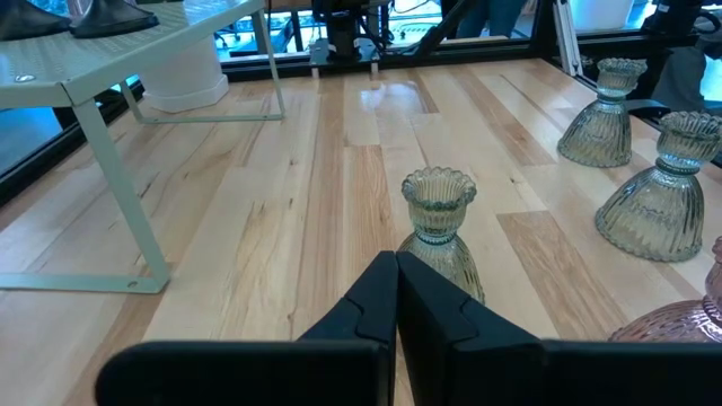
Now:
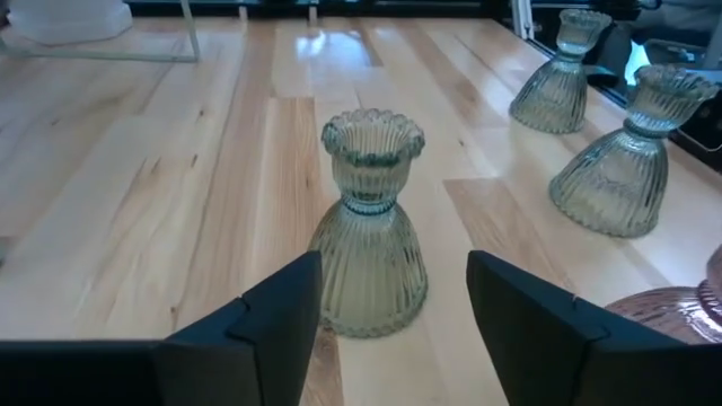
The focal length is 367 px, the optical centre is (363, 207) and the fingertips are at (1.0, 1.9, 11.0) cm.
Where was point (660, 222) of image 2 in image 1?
[703, 248]
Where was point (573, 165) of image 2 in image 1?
[615, 197]
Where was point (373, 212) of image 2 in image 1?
[440, 242]
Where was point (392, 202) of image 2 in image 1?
[453, 234]
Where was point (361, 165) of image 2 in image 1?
[431, 209]
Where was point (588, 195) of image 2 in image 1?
[629, 224]
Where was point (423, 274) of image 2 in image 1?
[480, 292]
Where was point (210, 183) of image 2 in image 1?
[305, 220]
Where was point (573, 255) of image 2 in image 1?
[616, 277]
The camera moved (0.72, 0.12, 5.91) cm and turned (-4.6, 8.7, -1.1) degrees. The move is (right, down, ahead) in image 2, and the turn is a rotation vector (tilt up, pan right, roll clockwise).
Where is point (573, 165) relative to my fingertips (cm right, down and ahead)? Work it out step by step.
In image 1: (615, 197)
Lens distortion: small
Without the rotation = (615, 197) rotated by (4.6, -8.7, 1.1) degrees = (542, 173)
Shift in x = 542 - 573 = -31 px
Pixels from centre = 542 - 363 = 179 px
Depth = (focal length * move right - pixels from centre * move ahead) / shift = (367 * 0.72 - 179 * 5.91) / (-31) = (264.24 - 1057.89) / (-31) = -793.65 / (-31) = 25.6 cm
Right of the camera: about 14.8 cm
Down from the camera: about -3.0 cm
From the fingertips = (right, down, depth) - fingertips = (14.8, -3.0, 25.6) - (1.0, 1.9, 11.0) = (13.8, -4.9, 14.6) cm
Is that point where the fingertips would close? no
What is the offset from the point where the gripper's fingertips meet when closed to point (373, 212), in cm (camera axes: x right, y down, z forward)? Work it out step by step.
In image 1: (440, 242)
Lens distortion: small, but the point shifts too little to triangulate reliably
Depth: about 16.1 cm
Right of the camera = (x - centre x) * depth / focal length = (373 - 363) * 16.1 / 367 = 0.4 cm
Down from the camera = (y - centre y) * depth / focal length = (212 - 207) * 16.1 / 367 = 0.2 cm
From the fingertips = (right, down, depth) - fingertips = (0.4, 0.2, 16.1) - (1.0, 1.9, 11.0) = (-0.6, -1.7, 5.1) cm
Is that point where the fingertips would close? no
